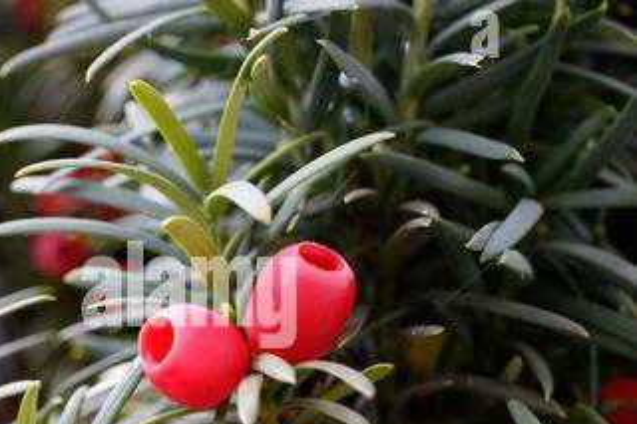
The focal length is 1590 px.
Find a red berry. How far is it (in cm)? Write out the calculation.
Location: (299, 303)
Opposite edges: (269, 351), (333, 251)
Apparent size = √((333 - 269)² + (351 - 251)²) = 119 px
Physical size ≈ 1.0 cm
Distance from the camera = focal length · physical size / apparent size = 1590 · 1.0 / 119 = 13.4 cm
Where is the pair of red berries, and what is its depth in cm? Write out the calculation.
Location: (269, 323)
Opposite edges: (150, 379), (353, 275)
Apparent size = √((353 - 150)² + (379 - 275)²) = 228 px
Physical size ≈ 2.0 cm
Distance from the camera = focal length · physical size / apparent size = 1590 · 2.0 / 228 = 13.9 cm
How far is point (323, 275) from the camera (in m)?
0.139
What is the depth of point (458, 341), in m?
0.169
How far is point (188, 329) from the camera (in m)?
0.138
